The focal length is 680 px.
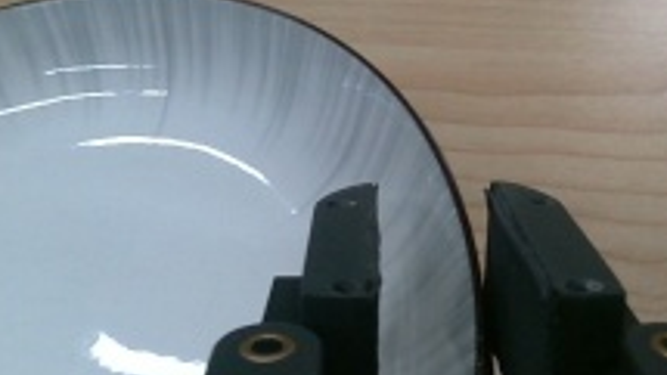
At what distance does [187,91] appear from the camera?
0.551ft

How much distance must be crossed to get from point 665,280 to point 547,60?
0.247ft

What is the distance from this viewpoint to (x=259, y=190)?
0.530 feet

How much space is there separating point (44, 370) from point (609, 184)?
137mm

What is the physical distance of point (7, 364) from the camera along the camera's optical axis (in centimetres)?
15.8

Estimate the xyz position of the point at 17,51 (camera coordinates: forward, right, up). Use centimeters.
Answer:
(17.0, -7.7, 3.3)

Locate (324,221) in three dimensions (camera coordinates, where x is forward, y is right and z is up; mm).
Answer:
(87, -1, -4)

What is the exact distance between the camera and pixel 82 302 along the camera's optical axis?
0.16 metres

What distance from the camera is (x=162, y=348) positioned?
142 mm

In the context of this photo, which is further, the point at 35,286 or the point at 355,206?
the point at 35,286

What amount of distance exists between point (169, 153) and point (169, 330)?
0.05 metres

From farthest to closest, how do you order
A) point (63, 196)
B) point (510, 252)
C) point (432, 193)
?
point (63, 196) > point (432, 193) > point (510, 252)

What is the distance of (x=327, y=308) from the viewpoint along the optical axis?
0.237 ft

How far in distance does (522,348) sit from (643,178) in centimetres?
9.7

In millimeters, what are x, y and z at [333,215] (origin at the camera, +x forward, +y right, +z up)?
(89, 0, -4)

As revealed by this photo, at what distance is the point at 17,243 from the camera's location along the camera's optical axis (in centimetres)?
17.1

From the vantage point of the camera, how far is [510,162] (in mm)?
168

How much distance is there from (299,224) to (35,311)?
6.8 cm

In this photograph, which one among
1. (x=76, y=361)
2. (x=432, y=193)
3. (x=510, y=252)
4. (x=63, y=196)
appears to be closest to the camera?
(x=510, y=252)

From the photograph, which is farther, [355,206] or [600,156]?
[600,156]

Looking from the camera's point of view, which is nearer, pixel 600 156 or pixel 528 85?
pixel 600 156

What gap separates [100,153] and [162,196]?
0.02m

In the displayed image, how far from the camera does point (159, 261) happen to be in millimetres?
158
